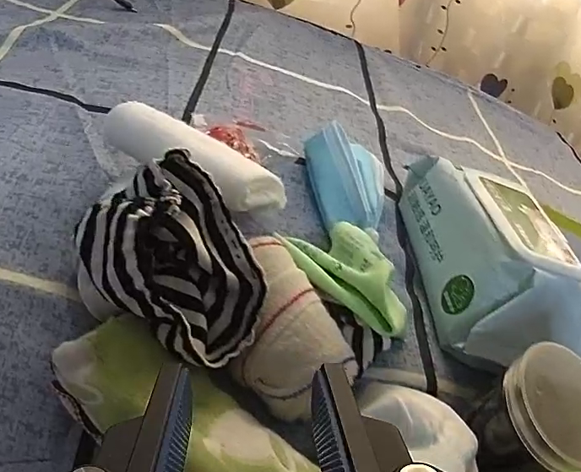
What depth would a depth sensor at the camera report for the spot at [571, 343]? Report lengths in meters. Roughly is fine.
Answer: 0.27 m
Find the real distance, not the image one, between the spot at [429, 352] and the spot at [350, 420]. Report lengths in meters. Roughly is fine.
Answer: 0.20 m
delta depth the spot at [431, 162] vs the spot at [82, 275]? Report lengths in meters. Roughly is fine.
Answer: 0.14 m
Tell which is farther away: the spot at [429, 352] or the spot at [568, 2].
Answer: the spot at [568, 2]
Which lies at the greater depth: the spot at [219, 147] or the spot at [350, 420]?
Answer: the spot at [219, 147]
